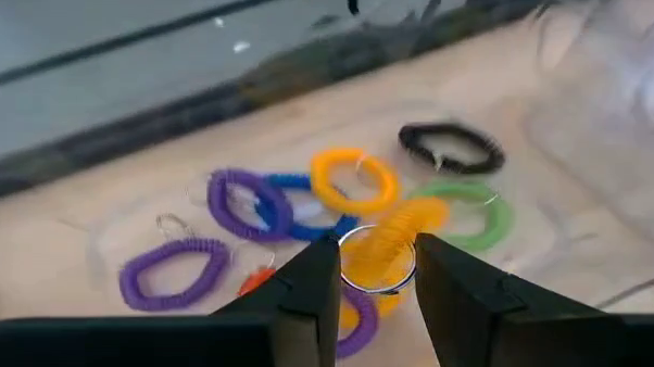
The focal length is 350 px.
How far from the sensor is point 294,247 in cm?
21.5

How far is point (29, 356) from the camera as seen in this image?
4.0cm

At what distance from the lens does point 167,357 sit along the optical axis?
38 millimetres

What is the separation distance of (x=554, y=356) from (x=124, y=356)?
4.9cm

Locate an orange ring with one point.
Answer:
(388, 247)

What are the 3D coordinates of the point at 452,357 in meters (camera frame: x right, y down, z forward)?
(0.029, 0.040, 0.079)

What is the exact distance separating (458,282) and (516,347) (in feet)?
0.067

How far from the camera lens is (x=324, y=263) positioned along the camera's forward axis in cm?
8.5

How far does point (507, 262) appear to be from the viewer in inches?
8.14

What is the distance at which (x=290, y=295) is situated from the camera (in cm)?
6.8

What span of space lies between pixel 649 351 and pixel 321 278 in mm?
56

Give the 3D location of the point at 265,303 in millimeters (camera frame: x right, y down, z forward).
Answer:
(-11, 22, 65)

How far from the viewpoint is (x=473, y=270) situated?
2.84 inches

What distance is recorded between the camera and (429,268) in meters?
0.088

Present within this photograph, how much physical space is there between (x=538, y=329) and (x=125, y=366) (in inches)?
1.96

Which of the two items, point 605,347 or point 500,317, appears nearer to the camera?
point 605,347
